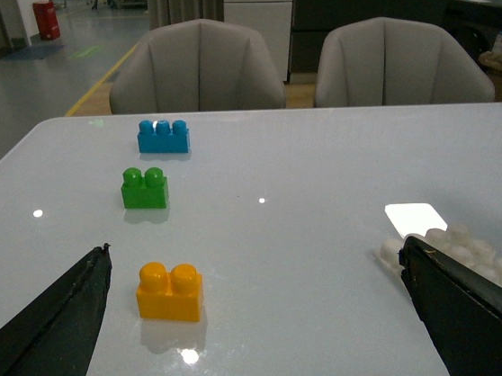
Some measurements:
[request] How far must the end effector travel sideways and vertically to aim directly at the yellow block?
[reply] left by 5.2 cm, then down by 21.8 cm
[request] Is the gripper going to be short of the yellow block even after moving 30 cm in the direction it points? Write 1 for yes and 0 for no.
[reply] 0
